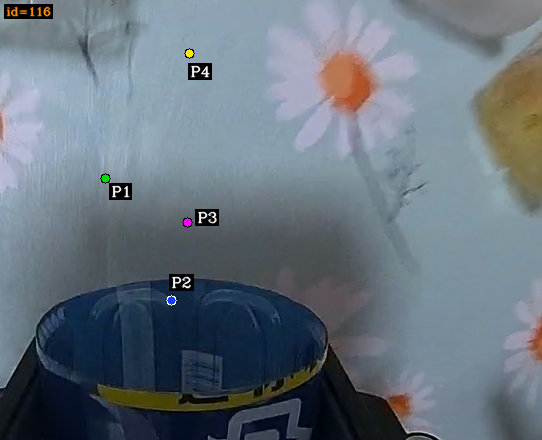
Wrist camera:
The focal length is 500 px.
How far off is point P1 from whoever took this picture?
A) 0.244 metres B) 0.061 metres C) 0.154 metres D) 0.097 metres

C

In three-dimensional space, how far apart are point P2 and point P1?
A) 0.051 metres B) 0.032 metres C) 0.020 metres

A

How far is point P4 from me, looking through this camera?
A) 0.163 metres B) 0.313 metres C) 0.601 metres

A

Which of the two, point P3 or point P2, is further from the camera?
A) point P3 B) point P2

A

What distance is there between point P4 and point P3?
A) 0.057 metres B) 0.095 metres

A

